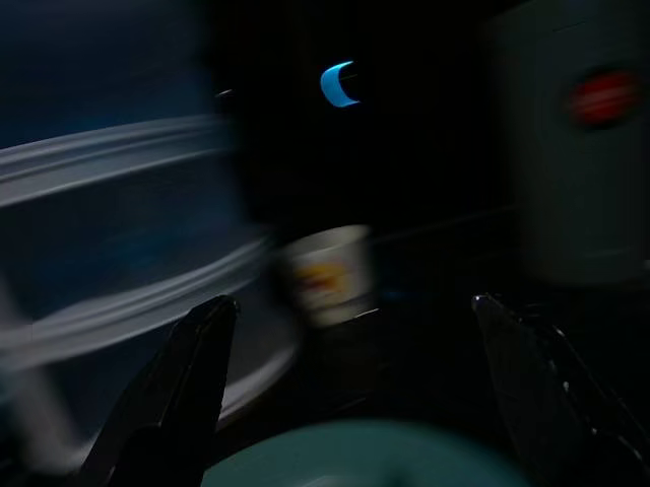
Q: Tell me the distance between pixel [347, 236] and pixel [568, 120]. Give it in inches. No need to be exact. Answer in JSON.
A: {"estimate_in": 9}
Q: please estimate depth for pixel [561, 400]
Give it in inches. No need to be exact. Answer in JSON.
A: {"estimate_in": 3}
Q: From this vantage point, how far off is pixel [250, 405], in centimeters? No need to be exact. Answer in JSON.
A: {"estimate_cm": 35}
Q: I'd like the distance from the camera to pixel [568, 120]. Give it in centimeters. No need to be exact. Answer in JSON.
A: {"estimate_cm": 36}
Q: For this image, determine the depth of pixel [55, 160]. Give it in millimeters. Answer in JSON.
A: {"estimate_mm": 264}
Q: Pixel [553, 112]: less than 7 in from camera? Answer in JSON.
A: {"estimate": false}
